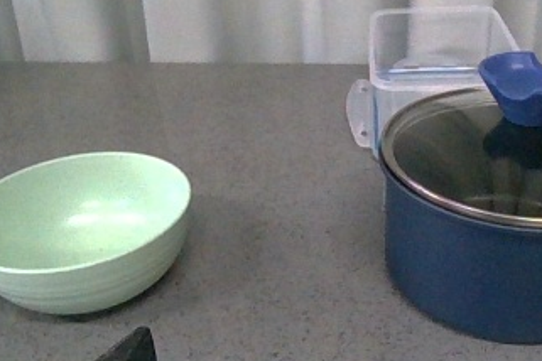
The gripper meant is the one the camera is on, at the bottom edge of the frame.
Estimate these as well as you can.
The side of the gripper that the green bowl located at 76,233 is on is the left.
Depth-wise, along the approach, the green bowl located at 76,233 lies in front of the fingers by 30.8 centimetres.
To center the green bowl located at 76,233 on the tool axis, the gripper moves 20.6 centimetres left and 18.3 centimetres down.
